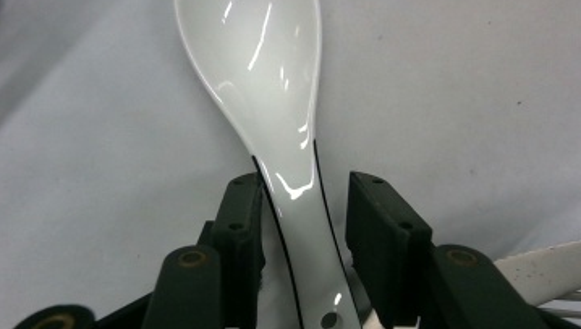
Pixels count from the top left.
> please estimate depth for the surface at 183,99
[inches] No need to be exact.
4 in
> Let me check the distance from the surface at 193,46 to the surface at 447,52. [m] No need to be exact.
0.09 m
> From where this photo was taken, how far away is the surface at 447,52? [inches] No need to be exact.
5 in
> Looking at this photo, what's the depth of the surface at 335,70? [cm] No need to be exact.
12 cm
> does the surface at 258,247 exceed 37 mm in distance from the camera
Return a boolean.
true
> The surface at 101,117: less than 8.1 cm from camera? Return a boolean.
false
